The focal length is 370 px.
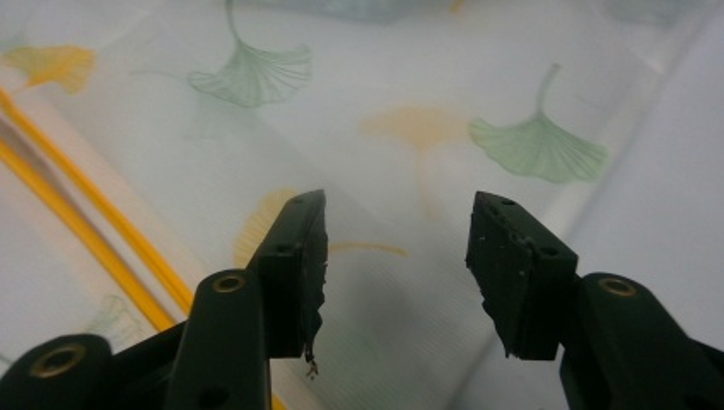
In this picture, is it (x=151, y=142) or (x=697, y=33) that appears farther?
(x=697, y=33)

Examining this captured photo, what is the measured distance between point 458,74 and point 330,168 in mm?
84

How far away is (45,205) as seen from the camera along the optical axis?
142 mm

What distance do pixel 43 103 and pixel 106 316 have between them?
10.4 cm

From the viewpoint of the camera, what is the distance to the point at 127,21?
0.19 meters

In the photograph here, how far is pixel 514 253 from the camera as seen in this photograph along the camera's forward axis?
7.8 centimetres

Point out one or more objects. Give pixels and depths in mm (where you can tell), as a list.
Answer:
- zipper (93,205): 143 mm
- leaf-printed mesh (410,154)

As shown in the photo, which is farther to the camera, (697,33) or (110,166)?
(697,33)

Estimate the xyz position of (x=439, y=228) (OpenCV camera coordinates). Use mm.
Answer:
(32, 9, 150)

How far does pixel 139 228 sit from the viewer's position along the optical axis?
0.462ft

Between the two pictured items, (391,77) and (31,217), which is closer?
(31,217)

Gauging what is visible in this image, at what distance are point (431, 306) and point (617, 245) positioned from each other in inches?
3.36

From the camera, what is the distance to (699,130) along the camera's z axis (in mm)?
185

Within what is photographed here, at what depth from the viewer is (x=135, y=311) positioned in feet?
0.42

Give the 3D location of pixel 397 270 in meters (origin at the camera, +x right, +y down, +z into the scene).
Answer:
(0.014, 0.025, 0.142)

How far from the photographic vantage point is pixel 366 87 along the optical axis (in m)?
0.18

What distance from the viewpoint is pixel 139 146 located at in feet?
0.51

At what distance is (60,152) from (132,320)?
3.15 inches
